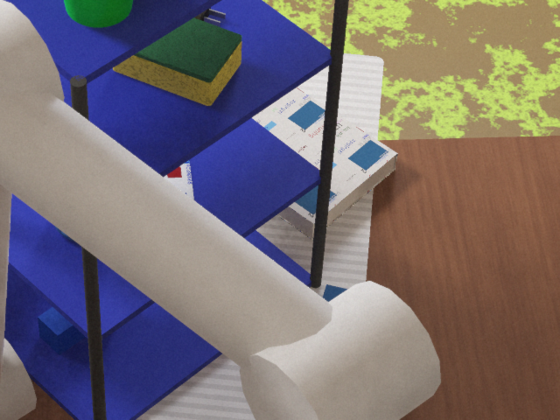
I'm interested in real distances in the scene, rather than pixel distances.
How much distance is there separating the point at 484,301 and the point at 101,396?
48.2cm

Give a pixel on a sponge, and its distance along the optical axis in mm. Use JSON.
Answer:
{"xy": [188, 61], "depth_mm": 1636}

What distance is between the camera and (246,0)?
175.3cm

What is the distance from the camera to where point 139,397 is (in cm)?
185.7

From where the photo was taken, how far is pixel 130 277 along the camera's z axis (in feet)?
4.075

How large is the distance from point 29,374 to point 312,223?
0.374m

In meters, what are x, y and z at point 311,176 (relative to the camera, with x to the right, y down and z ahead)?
(0.033, -0.036, 1.839)

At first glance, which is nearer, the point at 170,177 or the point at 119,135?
the point at 119,135

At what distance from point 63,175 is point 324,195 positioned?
0.665 metres

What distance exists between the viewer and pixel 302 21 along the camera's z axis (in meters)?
3.522

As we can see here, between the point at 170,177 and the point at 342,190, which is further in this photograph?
the point at 342,190

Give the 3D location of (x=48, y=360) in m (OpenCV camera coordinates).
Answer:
(-0.253, 0.164, 1.884)

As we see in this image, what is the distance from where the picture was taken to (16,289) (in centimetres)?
194.7

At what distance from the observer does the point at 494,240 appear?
2038 millimetres

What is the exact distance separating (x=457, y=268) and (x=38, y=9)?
719mm

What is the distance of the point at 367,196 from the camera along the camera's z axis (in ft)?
6.804

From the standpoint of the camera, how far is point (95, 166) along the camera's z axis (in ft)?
4.022

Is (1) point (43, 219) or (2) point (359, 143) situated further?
(2) point (359, 143)
